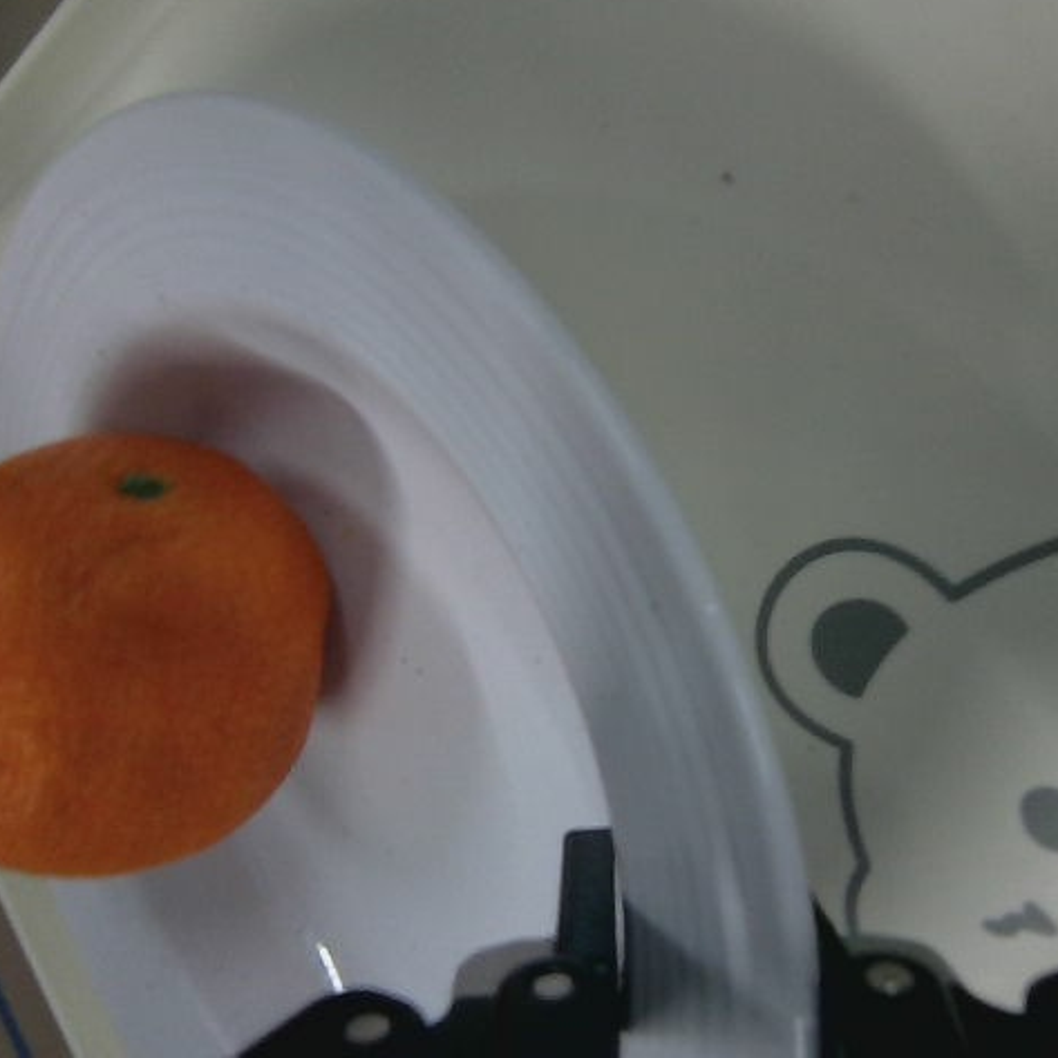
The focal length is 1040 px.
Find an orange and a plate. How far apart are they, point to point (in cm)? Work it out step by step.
Orange: pixel (117, 598), depth ~ 14.8 cm
Plate: pixel (227, 280), depth ~ 14.1 cm
Gap in the image plane ~ 4.7 cm
Depth gap = 14.8 - 14.1 = 0.7 cm
Straight-line distance = sqrt(gap in the image plane**2 + depth gap**2) = sqrt(4.7**2 + 0.7**2) = 4.8 cm
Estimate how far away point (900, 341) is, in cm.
15.0
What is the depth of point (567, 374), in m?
0.11
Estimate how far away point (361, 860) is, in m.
0.20
